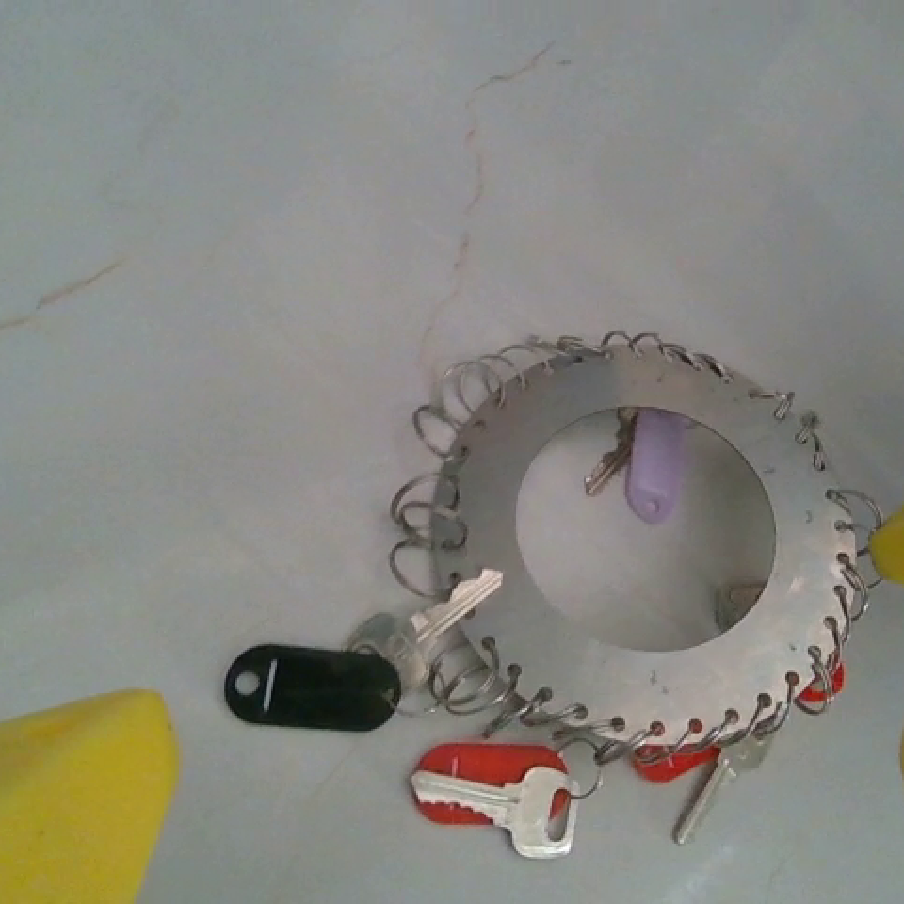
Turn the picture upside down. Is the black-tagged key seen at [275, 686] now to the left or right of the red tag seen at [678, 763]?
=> Right.
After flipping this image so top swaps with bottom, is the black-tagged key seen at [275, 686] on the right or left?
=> Left.
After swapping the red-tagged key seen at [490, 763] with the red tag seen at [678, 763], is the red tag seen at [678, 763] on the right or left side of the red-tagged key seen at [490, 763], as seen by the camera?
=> Left.
